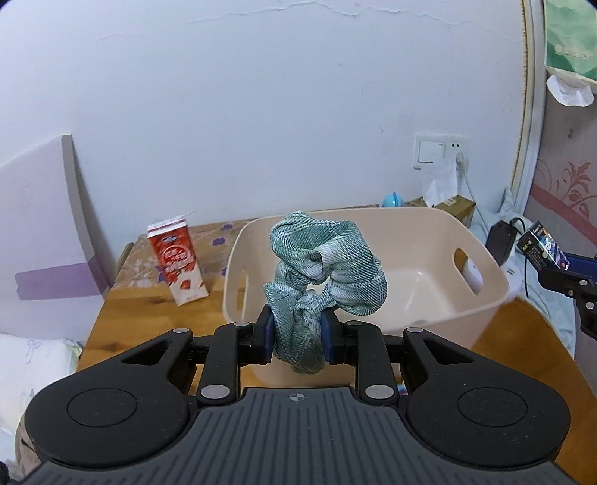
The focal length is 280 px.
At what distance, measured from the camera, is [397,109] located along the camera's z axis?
1.744 ft

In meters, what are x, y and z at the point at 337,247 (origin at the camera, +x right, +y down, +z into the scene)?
(0.017, 0.001, 0.120)

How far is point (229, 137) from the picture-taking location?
20.55 inches

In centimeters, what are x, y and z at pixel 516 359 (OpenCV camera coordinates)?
(29.8, 15.6, 26.8)

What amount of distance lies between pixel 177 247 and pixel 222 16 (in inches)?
17.19

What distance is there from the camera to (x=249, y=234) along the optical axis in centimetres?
36.2

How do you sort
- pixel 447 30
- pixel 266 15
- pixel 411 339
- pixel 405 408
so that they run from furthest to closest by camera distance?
pixel 447 30 → pixel 266 15 → pixel 411 339 → pixel 405 408

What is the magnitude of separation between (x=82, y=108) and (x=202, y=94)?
0.288m

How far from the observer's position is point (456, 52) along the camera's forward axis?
457 millimetres

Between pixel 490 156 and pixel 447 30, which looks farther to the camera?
pixel 490 156

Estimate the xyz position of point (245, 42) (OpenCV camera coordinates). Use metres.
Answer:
(-0.101, -0.384, 0.419)

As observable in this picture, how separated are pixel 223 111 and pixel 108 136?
26.6 cm

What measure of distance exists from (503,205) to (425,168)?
1.417ft

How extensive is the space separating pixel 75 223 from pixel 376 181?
2.297 ft

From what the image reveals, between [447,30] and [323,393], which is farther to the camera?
[447,30]

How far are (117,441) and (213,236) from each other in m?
0.556

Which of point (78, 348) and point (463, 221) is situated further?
point (78, 348)

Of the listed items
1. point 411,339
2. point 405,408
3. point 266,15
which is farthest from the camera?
point 266,15

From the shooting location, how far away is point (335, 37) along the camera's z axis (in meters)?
0.434

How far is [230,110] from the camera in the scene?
49.2cm

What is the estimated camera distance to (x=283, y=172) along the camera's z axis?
0.580 meters

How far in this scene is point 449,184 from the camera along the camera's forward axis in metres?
0.515

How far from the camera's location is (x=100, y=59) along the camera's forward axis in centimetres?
36.4
